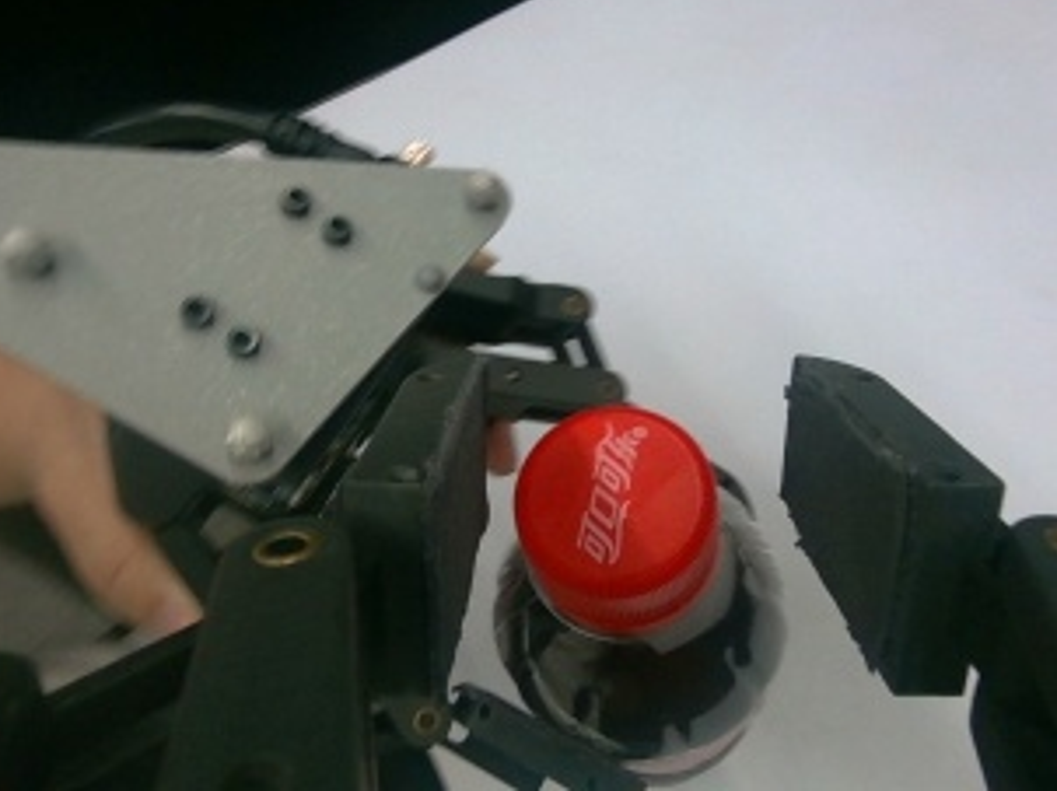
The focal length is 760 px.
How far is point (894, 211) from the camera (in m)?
0.363
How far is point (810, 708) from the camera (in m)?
0.267
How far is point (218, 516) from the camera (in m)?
0.144
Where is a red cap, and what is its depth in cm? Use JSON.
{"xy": [617, 491], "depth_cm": 11.5}
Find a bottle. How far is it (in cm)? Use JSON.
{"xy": [638, 621], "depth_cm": 11.7}
